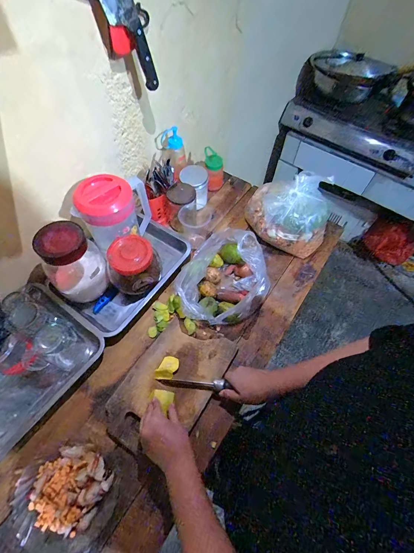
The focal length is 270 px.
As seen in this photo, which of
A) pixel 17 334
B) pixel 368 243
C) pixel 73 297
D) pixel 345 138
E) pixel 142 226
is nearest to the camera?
pixel 17 334

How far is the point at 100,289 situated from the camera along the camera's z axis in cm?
69.9

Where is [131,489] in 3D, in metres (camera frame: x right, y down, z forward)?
(-0.143, 0.402, 0.514)

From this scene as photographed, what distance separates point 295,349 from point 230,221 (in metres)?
0.903

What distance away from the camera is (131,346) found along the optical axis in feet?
2.207

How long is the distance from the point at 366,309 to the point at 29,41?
1879 millimetres

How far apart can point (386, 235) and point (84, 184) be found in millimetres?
1830

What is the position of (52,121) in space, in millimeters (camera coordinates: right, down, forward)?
(-312, -312, 550)

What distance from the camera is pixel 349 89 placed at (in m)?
1.267

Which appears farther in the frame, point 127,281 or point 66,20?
point 127,281

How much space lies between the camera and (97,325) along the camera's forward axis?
677 millimetres

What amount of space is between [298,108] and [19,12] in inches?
53.37

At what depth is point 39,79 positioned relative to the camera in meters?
0.491

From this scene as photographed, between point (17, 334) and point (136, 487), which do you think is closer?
point (136, 487)

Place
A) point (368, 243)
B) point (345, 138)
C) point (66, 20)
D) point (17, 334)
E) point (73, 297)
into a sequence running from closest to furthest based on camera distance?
point (66, 20) → point (17, 334) → point (73, 297) → point (345, 138) → point (368, 243)

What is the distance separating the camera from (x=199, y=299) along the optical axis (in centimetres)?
70.8

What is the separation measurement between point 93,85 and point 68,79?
0.056 metres

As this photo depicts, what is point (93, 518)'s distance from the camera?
1.620ft

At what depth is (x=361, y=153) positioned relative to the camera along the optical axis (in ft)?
4.468

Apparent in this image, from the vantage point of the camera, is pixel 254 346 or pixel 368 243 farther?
pixel 368 243

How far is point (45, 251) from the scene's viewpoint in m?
0.575

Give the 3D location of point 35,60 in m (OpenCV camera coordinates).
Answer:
(-0.297, -0.374, 0.472)

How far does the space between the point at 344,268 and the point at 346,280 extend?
3.12 inches
